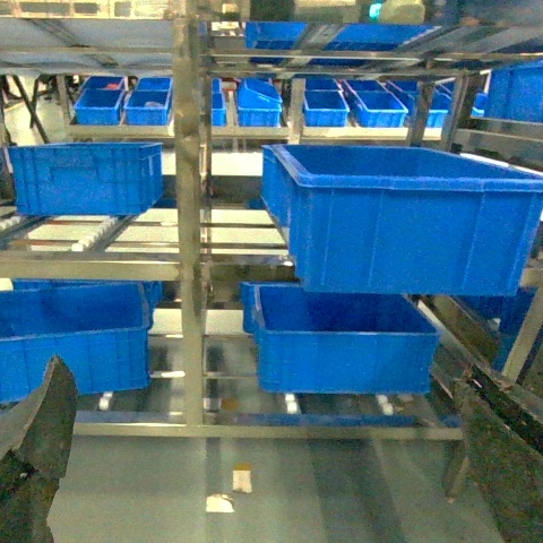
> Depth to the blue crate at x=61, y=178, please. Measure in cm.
107.9 cm
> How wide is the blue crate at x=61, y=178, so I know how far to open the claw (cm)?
16.4 cm
